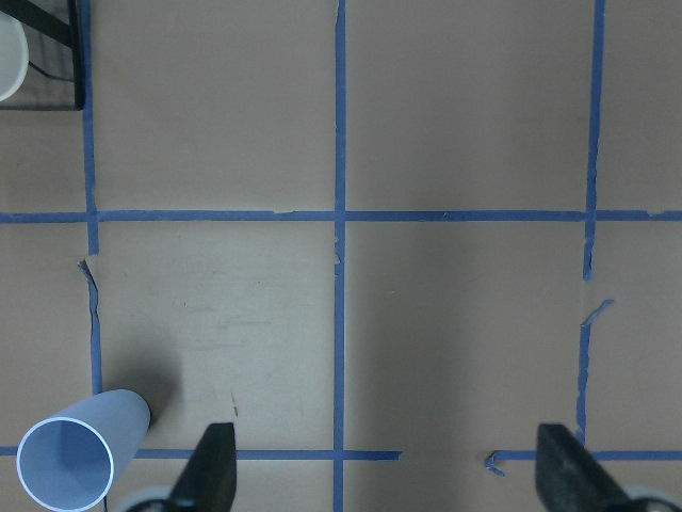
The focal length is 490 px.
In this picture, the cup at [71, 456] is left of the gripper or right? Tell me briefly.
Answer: The lateral correction needed for the cup at [71, 456] is to the left.
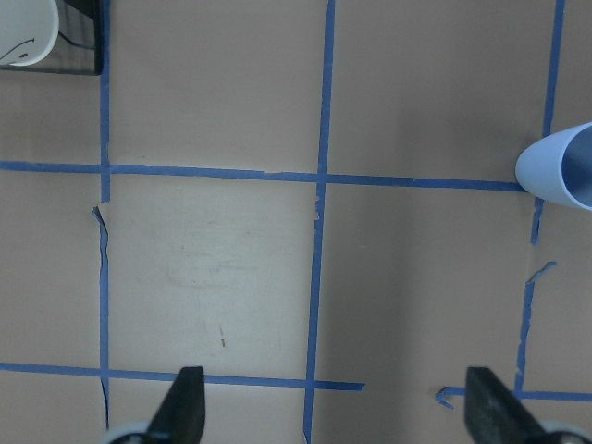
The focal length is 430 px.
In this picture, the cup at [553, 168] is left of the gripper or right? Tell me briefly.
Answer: The lateral correction needed for the cup at [553, 168] is to the right.
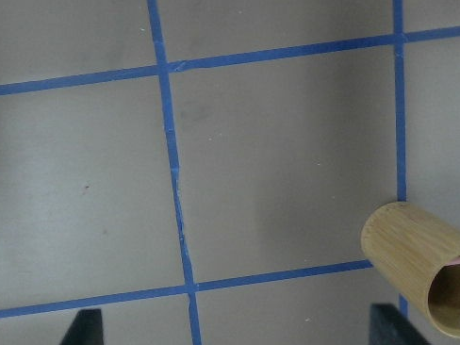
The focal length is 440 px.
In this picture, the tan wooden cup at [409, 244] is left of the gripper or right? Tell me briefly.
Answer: The lateral correction needed for the tan wooden cup at [409, 244] is to the right.
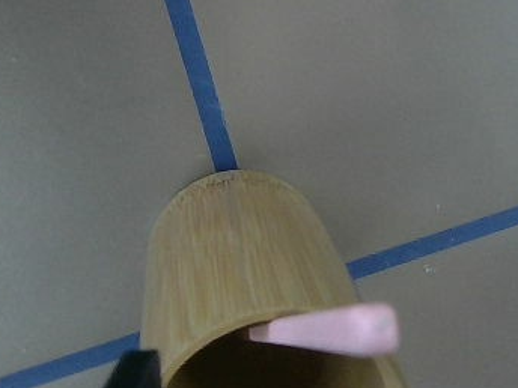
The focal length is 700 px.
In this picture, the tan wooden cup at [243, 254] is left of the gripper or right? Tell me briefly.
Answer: The lateral correction needed for the tan wooden cup at [243, 254] is to the left.
